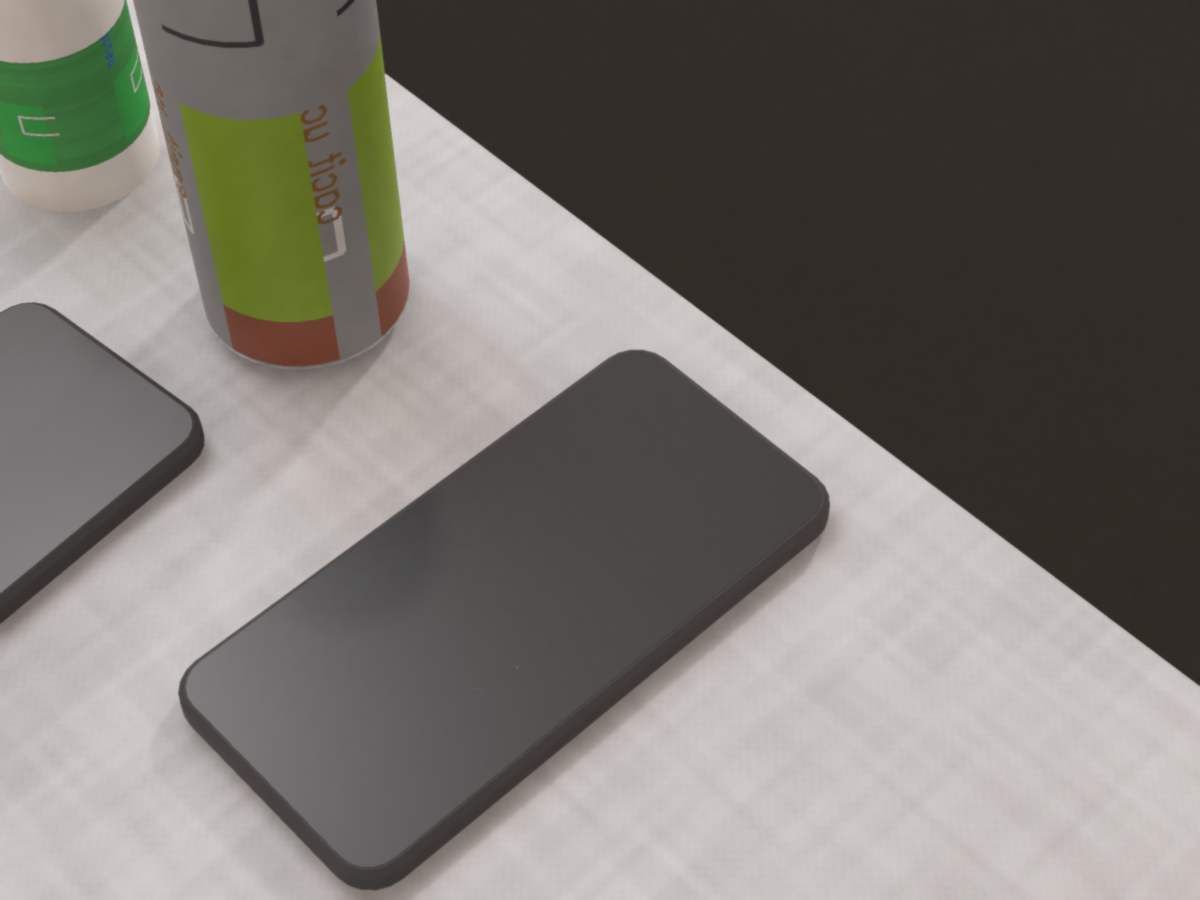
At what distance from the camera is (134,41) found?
1.905ft

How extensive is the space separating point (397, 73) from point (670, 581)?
0.60 metres

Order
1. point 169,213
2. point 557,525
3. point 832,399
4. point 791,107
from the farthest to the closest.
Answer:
point 832,399 > point 791,107 > point 169,213 > point 557,525

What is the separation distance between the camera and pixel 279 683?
1.624ft

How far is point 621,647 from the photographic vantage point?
500mm

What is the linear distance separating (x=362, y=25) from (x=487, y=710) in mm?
154

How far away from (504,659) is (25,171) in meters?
0.20

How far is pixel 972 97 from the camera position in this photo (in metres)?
0.75

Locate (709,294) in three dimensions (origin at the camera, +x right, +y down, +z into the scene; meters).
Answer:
(0.047, -0.067, 0.959)

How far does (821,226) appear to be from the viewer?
0.86 metres

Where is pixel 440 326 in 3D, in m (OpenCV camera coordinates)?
(-0.041, -0.032, 0.570)

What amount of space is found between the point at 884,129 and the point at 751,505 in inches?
12.28

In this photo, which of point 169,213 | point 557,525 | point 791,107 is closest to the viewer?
point 557,525

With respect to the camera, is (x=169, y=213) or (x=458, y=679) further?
(x=169, y=213)

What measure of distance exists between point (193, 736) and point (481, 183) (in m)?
0.18

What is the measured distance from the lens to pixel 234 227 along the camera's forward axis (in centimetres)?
51.8

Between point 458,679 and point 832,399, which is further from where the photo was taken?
point 832,399

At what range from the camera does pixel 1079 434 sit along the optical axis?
0.82 metres

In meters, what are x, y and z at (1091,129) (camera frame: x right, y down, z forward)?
(0.159, -0.104, 0.718)

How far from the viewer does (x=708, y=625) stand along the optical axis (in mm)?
510

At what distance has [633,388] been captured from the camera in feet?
1.79

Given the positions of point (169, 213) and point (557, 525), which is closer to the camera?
point (557, 525)

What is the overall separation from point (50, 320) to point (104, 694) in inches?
4.30
